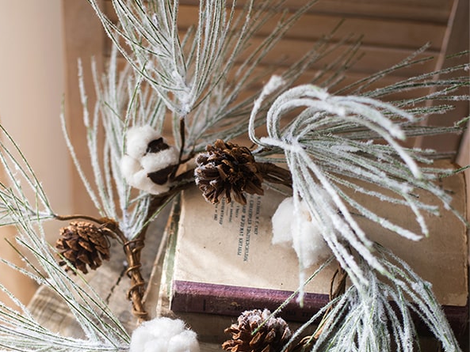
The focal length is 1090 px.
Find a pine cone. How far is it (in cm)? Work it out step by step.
Location: (227, 172)
Endpoints: (196, 160), (263, 190)
Apparent size = √((263 − 196)² + (190 − 160)²) = 73 px
True size ≈ 5.3 cm
Depth = focal length × true size / apparent size = 1090 × 5.3 / 73 = 79.1 cm
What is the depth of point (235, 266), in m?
0.82
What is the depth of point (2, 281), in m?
1.12
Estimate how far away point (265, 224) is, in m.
0.85
